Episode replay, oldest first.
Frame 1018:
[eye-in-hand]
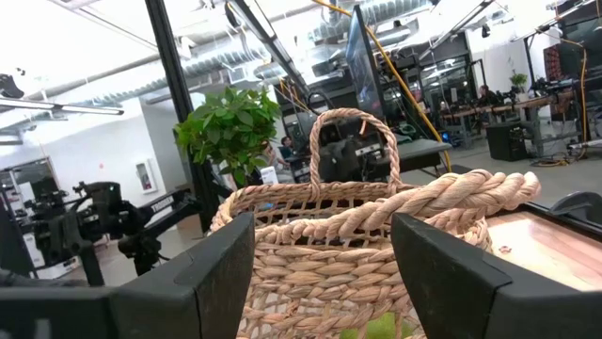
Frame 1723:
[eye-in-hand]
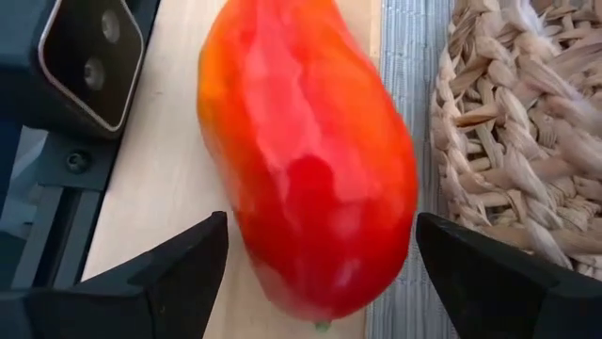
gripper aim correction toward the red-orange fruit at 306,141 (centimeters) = 0.9 left / 3.5 up
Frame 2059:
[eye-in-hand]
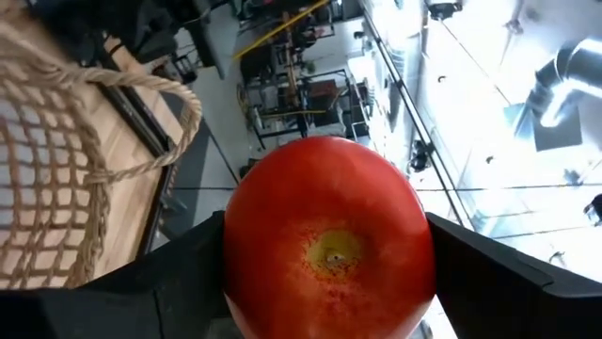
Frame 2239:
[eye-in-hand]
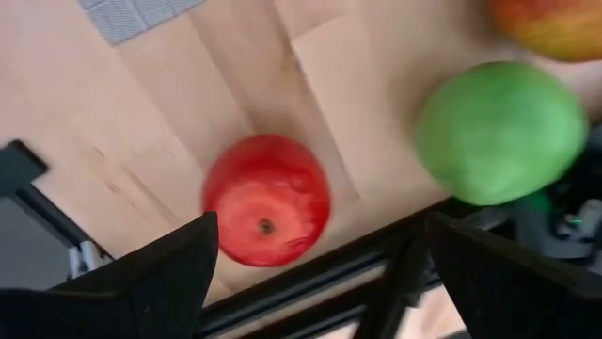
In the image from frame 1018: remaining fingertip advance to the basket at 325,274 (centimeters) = 6.6
